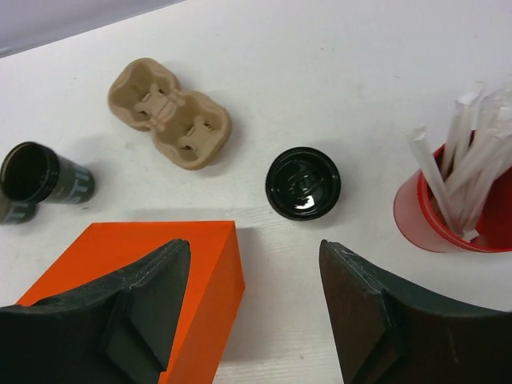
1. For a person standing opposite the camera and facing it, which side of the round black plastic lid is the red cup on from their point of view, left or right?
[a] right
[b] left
b
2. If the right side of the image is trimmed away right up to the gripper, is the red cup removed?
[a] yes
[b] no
a
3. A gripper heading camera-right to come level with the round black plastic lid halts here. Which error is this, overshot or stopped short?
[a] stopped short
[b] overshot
a
